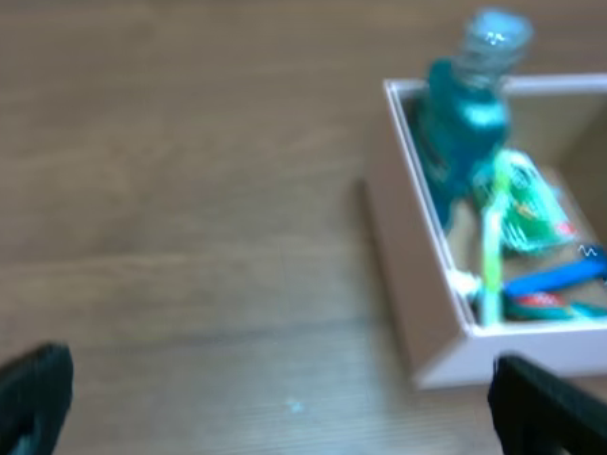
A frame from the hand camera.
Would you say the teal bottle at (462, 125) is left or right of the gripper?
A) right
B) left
A
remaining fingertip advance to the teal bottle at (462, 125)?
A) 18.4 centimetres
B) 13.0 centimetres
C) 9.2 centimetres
A
